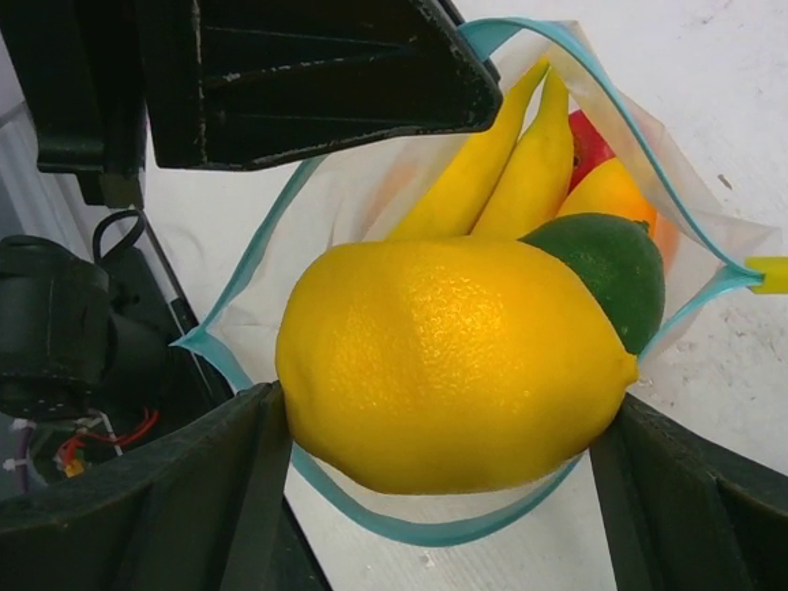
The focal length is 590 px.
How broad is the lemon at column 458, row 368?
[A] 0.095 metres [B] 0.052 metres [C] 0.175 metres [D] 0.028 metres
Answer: [B] 0.052 metres
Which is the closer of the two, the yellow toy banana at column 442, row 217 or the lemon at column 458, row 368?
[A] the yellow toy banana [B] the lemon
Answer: [B] the lemon
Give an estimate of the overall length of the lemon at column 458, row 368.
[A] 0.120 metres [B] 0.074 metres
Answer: [B] 0.074 metres
